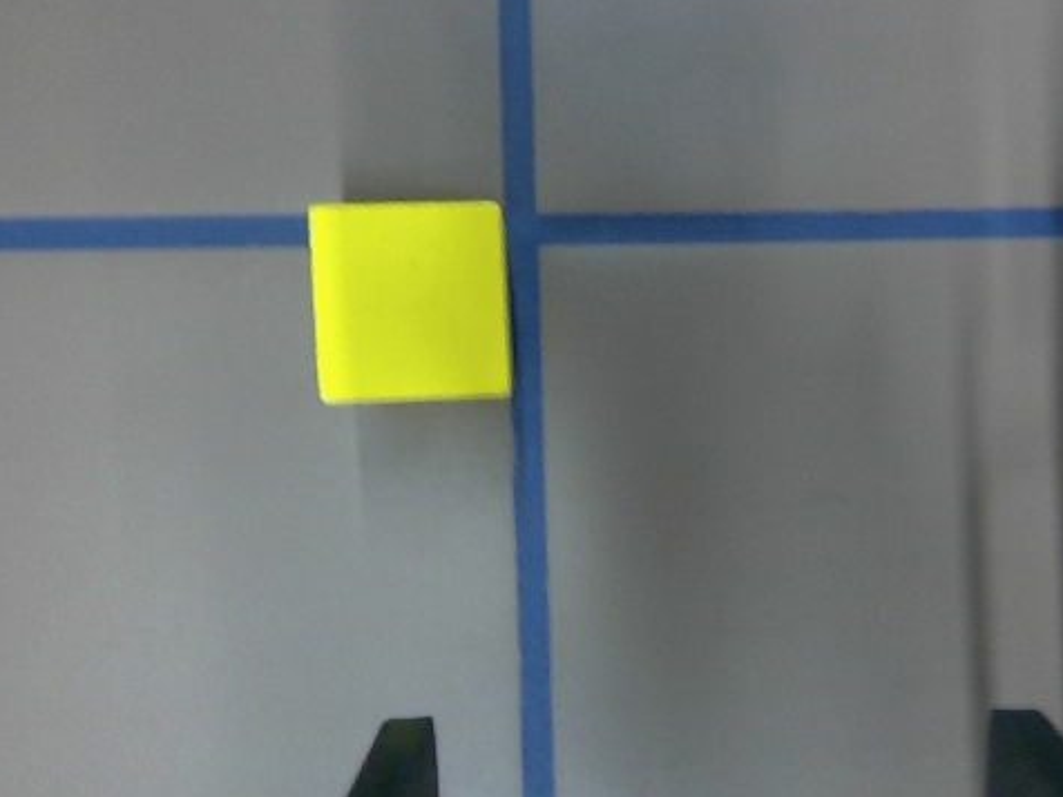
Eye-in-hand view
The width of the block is 50 mm.
